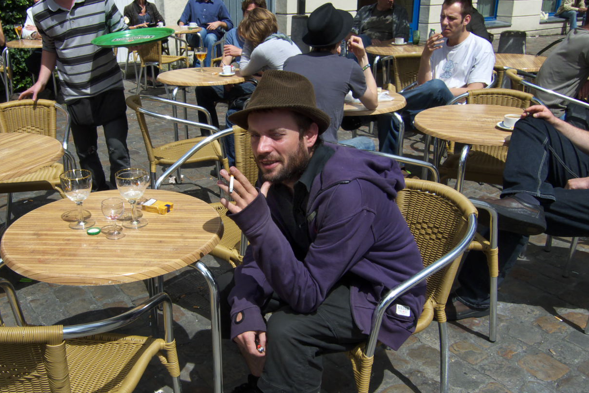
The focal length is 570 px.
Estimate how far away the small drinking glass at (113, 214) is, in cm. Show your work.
Opposite edges: (112, 197), (112, 239)
Physical size ≈ 17.9 cm
Apparent size = 239 − 197 = 42 px
Depth = focal length × physical size / apparent size = 570 × 17.9 / 42 = 242.9 cm
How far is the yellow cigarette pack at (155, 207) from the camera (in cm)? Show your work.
Opposite edges: (141, 203), (172, 209)
Physical size ≈ 14.2 cm
Apparent size = √((172 − 141)² + (209 − 203)²) = 32 px
Depth = focal length × physical size / apparent size = 570 × 14.2 / 32 = 252.9 cm
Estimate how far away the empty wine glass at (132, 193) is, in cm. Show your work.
Opposite edges: (132, 168), (132, 228)
Physical size ≈ 26.8 cm
Apparent size = 228 − 168 = 60 px
Depth = focal length × physical size / apparent size = 570 × 26.8 / 60 = 254.6 cm
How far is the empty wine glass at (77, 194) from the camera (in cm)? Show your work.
Opposite edges: (75, 169), (79, 229)
Physical size ≈ 26.7 cm
Apparent size = √((79 − 75)² + (229 − 169)²) = 60 px
Depth = focal length × physical size / apparent size = 570 × 26.7 / 60 = 253.7 cm
